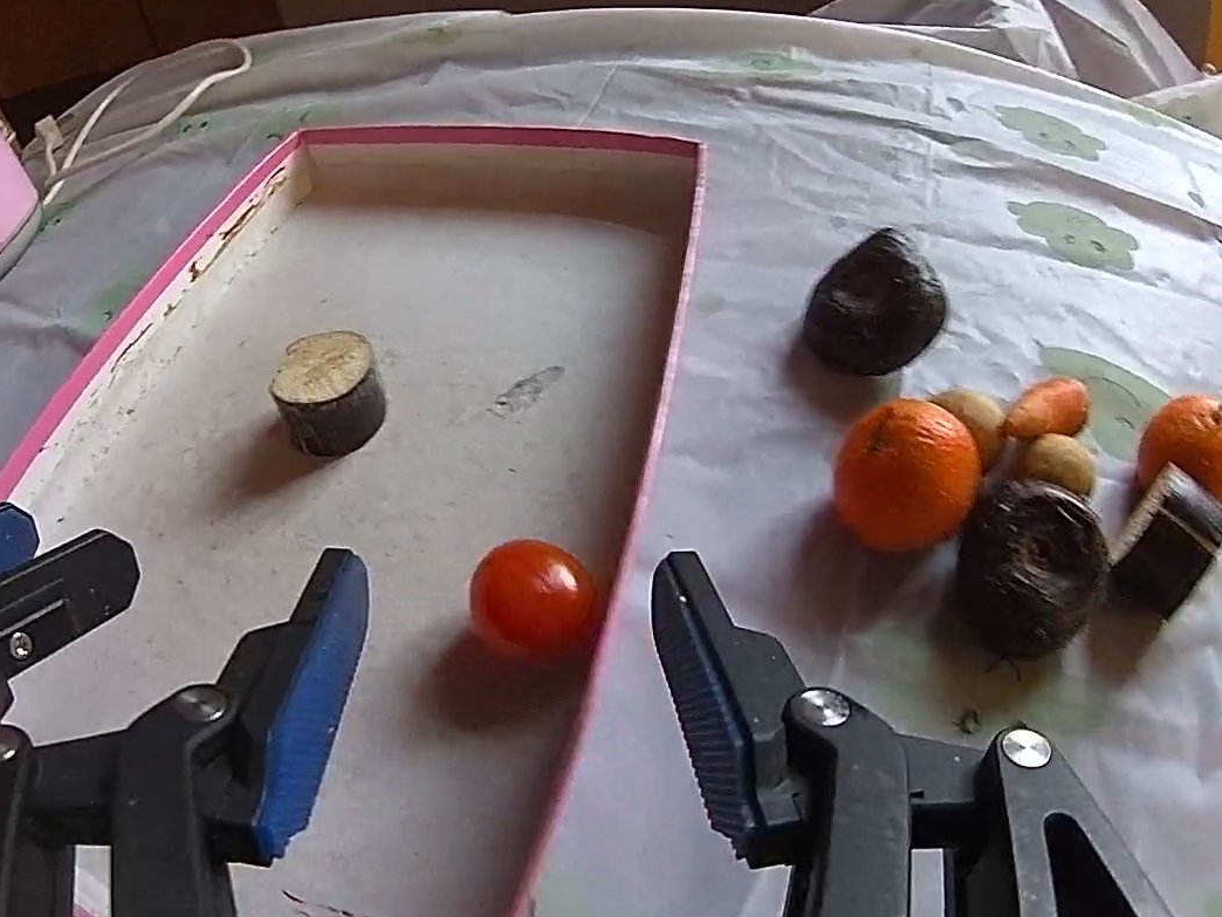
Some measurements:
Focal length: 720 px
[request] What's the distance from my viewpoint to the small red tomato?
(a) 6 in
(b) 3 in
[reply] (a)
[request] Could you work out the distance between the cut wooden-looking stub at pixel column 329, row 392 and the pink-edged tray at pixel column 139, row 310?
(a) 4 in
(b) 1 in
(c) 2 in
[reply] (a)
[request] The pink-edged tray or the cut wooden-looking stub, farther from camera?
(a) the cut wooden-looking stub
(b) the pink-edged tray
[reply] (b)
[request] Would the small red tomato make it through a 2.7 in-wide passage?
(a) Yes
(b) No
[reply] (a)
[request] Find the distance between the small red tomato at pixel column 534, row 600 and the small carrot at pixel column 1047, row 406.
(a) 6 in
(b) 4 in
(c) 2 in
[reply] (a)
[request] Depth reading at the small carrot?
(a) 21 in
(b) 11 in
(c) 6 in
[reply] (c)
